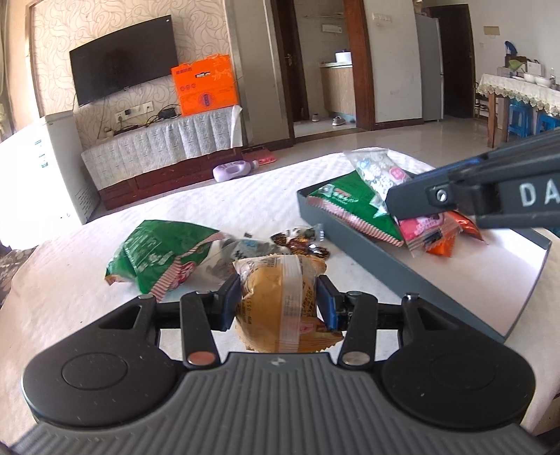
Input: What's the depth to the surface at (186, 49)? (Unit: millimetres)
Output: 1765 mm
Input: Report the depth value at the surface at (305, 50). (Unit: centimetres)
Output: 317.2 cm
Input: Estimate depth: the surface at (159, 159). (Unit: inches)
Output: 68.0 in
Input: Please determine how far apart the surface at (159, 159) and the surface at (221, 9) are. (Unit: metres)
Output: 1.432 m
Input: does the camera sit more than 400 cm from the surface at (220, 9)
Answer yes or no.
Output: No
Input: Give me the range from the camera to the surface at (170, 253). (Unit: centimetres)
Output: 24.7 cm
